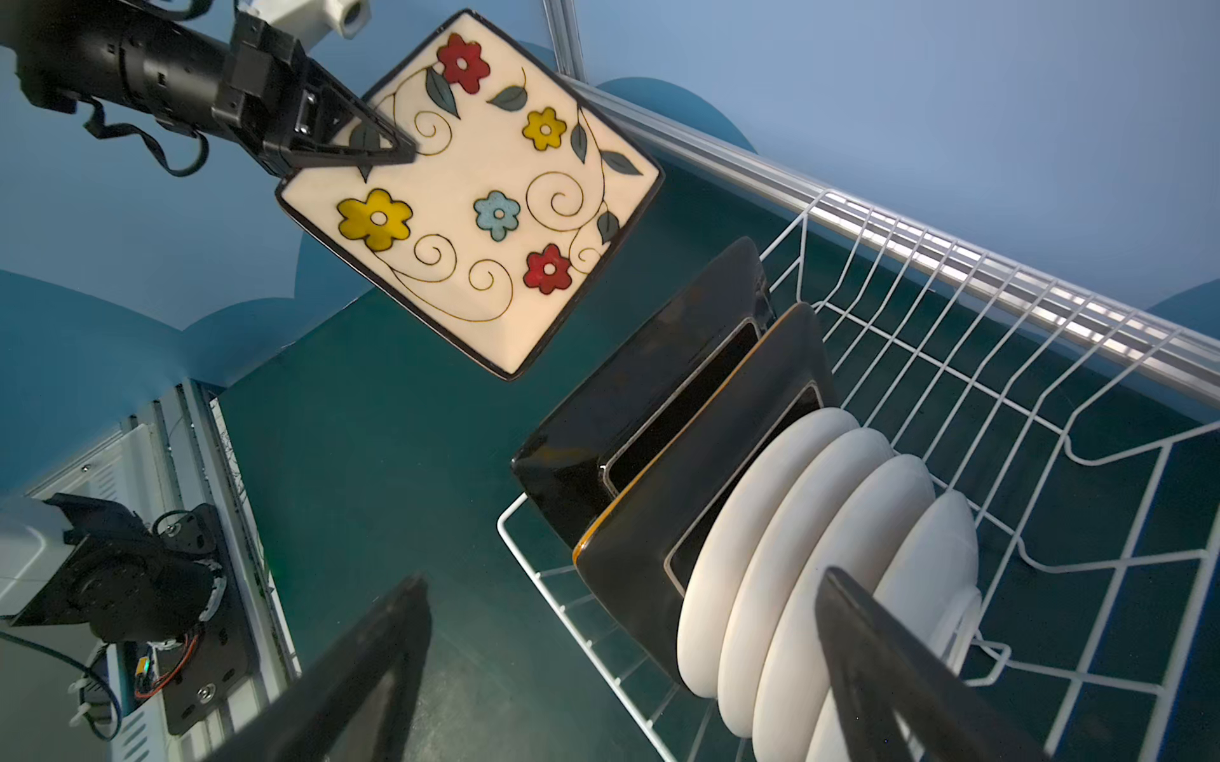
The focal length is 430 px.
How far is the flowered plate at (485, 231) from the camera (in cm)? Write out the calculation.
Physical span ≈ 21.2 cm
Opposite edges: (389, 294), (561, 82)
Span in the image = √((561 - 389)² + (294 - 82)²) = 273 px
Depth = focal length × physical span / span in the image = 430 × 21.2 / 273 = 33.4 cm
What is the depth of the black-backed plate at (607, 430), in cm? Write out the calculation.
Physical span ≈ 20.3 cm
Opposite edges: (538, 505), (759, 262)
Span in the image = √((759 - 538)² + (505 - 262)²) = 328 px
Depth = focal length × physical span / span in the image = 430 × 20.3 / 328 = 26.6 cm
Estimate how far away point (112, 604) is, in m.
0.320
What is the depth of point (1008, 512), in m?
0.364
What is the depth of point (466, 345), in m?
0.309
